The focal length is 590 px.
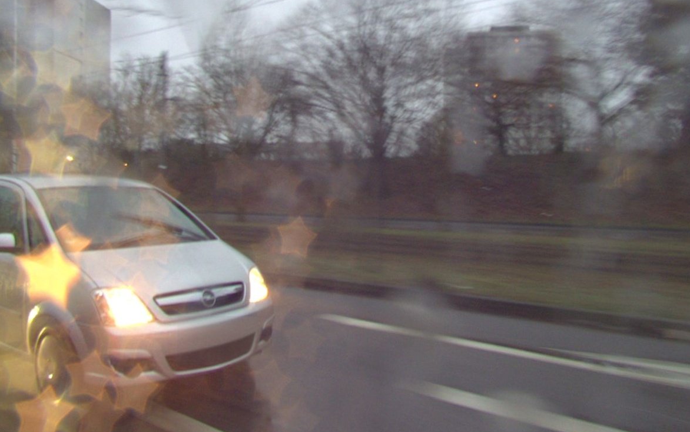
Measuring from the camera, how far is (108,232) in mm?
5182

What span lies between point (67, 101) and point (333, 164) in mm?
22819

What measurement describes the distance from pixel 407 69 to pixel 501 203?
985 cm

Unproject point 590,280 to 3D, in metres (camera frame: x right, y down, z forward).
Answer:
(3.27, 0.83, 8.04)

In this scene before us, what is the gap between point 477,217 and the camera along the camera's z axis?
99.2 feet

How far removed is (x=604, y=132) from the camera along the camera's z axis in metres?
28.8

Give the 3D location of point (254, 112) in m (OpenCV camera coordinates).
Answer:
(-4.19, -4.64, 26.74)

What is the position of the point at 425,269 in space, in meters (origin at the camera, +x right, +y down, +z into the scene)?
(1.23, 0.77, 9.09)

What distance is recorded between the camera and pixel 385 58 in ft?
106

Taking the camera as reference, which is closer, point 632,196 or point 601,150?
point 632,196

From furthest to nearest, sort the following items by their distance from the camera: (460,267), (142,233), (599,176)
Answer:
(599,176) → (460,267) → (142,233)

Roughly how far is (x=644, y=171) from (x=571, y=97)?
699 cm

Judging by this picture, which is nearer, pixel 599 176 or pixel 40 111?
pixel 599 176

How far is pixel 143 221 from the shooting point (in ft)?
18.8

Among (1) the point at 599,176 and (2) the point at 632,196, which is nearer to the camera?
(2) the point at 632,196

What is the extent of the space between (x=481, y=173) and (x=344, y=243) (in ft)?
76.9

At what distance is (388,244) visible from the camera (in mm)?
13489

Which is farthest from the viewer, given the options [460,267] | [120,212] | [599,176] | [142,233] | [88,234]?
[599,176]

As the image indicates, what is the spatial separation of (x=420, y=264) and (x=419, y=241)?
13.8ft

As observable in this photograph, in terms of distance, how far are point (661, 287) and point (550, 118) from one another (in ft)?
99.6

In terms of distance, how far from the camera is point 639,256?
10.8 meters

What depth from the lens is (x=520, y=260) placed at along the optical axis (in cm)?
1017

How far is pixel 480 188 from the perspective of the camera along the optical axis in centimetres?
3392
